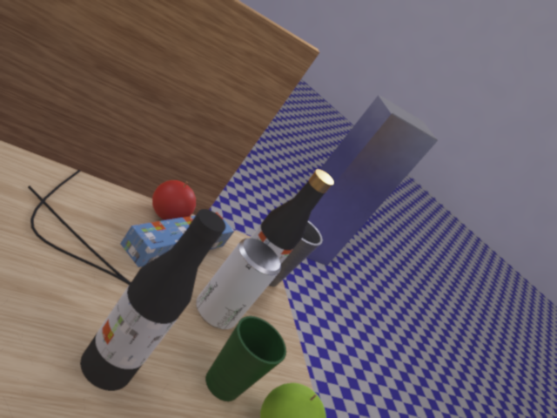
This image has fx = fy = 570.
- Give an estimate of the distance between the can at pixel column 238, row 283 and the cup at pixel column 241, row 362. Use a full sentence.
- The can at pixel column 238, row 283 and the cup at pixel column 241, row 362 sit about 11.9 cm from each other.
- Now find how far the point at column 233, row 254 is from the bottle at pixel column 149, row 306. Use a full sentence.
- Going straight from the bottle at pixel column 149, row 306 to the point at column 233, row 254 covers 21.3 cm.
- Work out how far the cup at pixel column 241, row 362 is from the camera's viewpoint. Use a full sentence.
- In camera coordinates, the cup at pixel column 241, row 362 has a depth of 65.2 cm.
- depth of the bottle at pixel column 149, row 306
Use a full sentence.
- From the lens, the bottle at pixel column 149, row 306 is about 54.8 cm away.
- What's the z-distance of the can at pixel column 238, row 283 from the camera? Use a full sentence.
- The can at pixel column 238, row 283 is at a depth of 74.1 cm.
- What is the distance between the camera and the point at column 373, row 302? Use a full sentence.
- Measured from the camera, the point at column 373, row 302 is 245.1 cm away.
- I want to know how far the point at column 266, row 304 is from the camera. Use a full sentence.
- The distance between the lens and the point at column 266, row 304 is 89.4 cm.
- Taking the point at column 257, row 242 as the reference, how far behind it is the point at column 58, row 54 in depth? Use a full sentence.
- Seen from the camera, the point at column 58, row 54 lies further off than the point at column 257, row 242 by about 31.4 cm.
